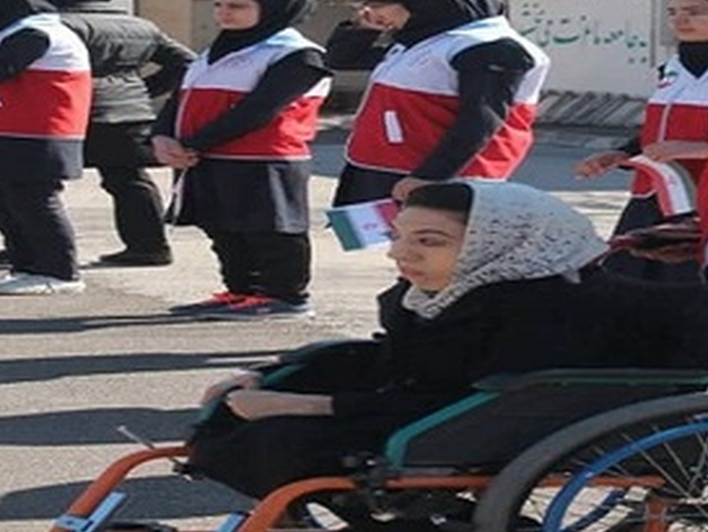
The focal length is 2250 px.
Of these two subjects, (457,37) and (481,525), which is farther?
(457,37)

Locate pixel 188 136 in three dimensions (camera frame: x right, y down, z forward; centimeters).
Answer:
(-74, -58, 1020)

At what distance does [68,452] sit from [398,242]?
8.36 ft

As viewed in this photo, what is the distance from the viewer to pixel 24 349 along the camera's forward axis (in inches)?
375

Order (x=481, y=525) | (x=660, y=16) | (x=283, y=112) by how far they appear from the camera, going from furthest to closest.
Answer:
(x=660, y=16), (x=283, y=112), (x=481, y=525)

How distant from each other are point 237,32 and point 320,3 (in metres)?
19.7

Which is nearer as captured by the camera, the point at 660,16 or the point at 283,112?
the point at 283,112

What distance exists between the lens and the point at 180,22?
3124cm

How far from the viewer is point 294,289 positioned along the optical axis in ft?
33.8

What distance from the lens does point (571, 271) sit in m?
5.03

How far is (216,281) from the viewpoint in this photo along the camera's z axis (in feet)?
39.0

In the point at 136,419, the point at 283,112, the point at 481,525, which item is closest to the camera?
the point at 481,525

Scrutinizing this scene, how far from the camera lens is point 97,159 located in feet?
39.8

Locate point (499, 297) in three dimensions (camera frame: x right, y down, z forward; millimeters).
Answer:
(322, 69, 5003)

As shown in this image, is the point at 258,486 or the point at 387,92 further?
the point at 387,92

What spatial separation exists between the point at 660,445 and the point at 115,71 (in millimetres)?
7394

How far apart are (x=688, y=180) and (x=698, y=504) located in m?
1.57

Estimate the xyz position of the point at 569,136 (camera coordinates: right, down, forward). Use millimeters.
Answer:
(2354, -1420, 24579)

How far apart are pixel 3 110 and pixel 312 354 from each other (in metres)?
5.72

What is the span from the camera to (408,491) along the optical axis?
4840 mm

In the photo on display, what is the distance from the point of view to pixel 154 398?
27.5 feet

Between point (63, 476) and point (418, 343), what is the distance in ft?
7.07

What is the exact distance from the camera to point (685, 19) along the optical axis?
7.57 m
